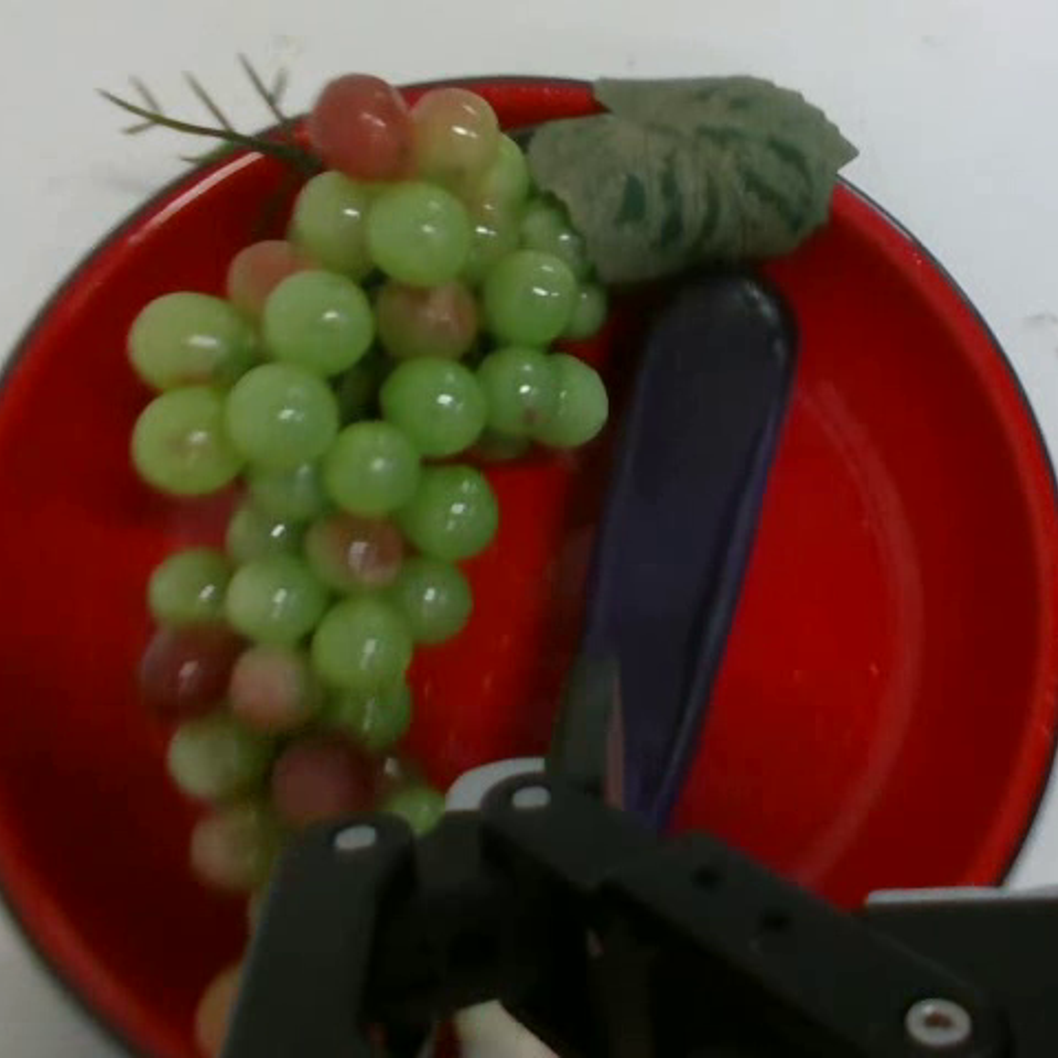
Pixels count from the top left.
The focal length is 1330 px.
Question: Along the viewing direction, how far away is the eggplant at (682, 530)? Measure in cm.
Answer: It's about 29.5 centimeters away.

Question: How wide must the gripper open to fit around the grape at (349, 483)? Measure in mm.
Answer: Approximately 18 millimeters.

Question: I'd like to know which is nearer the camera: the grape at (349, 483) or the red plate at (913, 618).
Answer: The grape is closest.

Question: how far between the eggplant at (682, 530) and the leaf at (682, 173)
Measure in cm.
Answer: That's roughly 8.3 centimeters.

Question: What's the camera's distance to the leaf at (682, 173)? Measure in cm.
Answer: 30.6 centimeters or so.

